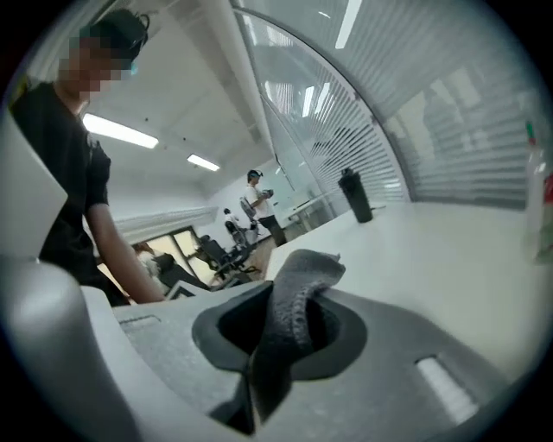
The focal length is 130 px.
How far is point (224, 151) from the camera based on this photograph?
3634 millimetres

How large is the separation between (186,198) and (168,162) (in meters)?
1.257

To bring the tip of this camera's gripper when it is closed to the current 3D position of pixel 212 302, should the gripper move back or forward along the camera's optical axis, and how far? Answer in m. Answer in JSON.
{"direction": "back", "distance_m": 0.043}

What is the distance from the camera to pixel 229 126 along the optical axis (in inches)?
109.94

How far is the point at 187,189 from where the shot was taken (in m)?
3.647

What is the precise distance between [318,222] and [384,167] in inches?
79.06

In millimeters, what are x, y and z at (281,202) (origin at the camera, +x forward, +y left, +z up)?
(4109, -120, 495)

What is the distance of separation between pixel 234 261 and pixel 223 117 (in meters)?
3.121

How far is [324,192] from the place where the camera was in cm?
141.5

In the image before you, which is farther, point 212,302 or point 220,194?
point 220,194

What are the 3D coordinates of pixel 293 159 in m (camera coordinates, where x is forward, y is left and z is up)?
(1.896, -0.244, 0.904)

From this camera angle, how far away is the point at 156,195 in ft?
8.350

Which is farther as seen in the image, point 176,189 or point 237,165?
point 237,165

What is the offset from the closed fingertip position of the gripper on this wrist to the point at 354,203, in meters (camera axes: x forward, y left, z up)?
(0.347, -0.301, 0.109)

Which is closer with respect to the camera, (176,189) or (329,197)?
(329,197)

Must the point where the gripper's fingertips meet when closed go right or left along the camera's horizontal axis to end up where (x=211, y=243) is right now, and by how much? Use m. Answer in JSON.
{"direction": "left", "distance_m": 1.313}

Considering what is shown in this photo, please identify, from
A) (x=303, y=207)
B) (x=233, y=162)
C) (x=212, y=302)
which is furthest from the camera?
(x=233, y=162)

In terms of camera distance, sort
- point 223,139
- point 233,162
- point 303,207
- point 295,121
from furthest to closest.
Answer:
1. point 233,162
2. point 223,139
3. point 303,207
4. point 295,121

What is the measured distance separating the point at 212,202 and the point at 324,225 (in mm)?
4599

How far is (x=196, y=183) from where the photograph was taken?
4170mm

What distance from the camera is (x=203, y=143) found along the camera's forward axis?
2828 mm

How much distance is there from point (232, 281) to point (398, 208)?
1317mm

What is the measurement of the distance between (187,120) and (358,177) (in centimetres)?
314.6

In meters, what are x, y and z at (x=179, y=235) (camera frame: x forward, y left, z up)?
(3.261, 2.858, -0.504)

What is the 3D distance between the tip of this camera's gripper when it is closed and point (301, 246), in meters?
0.501

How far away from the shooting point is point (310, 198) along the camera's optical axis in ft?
6.921

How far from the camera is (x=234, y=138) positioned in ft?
10.891
